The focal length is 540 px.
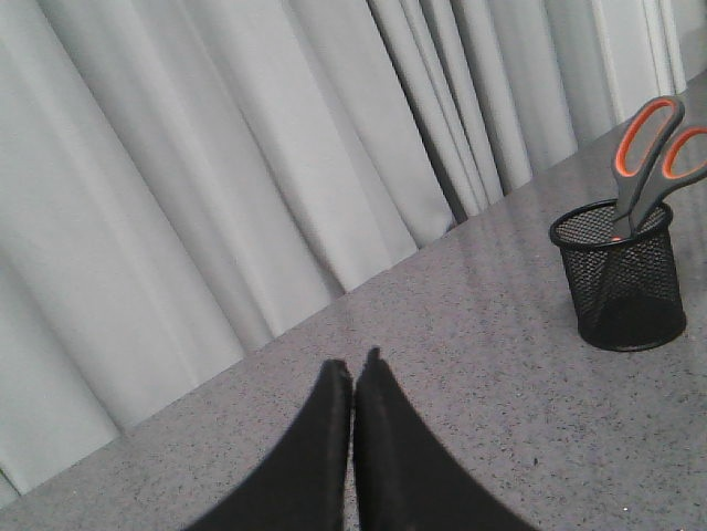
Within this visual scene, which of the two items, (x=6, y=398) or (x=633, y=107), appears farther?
(x=633, y=107)

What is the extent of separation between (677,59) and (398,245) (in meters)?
0.651

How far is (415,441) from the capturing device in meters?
0.081

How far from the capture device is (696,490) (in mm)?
305

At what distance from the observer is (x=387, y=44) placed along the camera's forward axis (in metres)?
0.742

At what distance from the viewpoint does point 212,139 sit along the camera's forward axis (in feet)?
1.994

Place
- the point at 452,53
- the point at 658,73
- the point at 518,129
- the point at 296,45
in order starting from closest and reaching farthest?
the point at 296,45 < the point at 452,53 < the point at 518,129 < the point at 658,73

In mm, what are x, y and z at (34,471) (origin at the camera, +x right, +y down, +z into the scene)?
(-316, 226, 544)

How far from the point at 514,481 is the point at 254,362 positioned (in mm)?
350

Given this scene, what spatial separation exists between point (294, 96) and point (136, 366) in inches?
13.95

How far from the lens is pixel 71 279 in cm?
55.8

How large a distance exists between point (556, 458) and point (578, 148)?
2.331 feet

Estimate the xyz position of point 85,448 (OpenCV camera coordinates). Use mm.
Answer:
(-277, 211, 567)

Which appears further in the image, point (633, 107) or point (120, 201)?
point (633, 107)

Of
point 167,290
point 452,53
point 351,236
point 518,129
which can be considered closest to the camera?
point 167,290

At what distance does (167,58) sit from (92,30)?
0.245ft

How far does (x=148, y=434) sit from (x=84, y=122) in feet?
1.049

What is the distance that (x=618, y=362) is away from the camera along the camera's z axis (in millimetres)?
423

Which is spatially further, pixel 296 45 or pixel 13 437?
pixel 296 45

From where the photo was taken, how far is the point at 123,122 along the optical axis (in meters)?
0.580

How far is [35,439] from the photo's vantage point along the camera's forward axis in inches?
21.32

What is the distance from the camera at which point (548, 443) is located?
375 mm

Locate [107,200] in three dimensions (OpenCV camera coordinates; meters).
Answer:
(-0.249, -0.043, 0.553)
